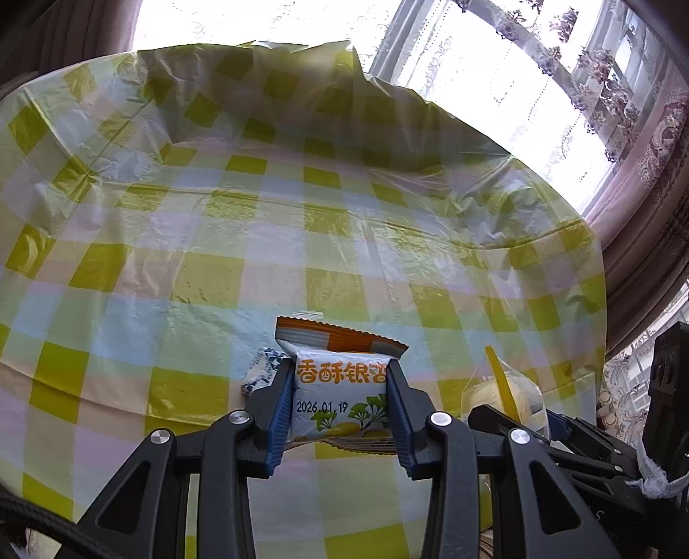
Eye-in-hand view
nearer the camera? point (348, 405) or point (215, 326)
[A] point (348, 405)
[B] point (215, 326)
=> [A]
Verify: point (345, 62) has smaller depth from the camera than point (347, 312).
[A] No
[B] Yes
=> [A]
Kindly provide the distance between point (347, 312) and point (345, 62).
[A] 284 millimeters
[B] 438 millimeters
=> [B]
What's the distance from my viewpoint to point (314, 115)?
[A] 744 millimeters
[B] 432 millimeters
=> [B]
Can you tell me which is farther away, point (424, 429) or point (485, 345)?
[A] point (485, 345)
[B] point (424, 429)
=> [A]
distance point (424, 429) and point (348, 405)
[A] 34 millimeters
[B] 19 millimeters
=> [A]
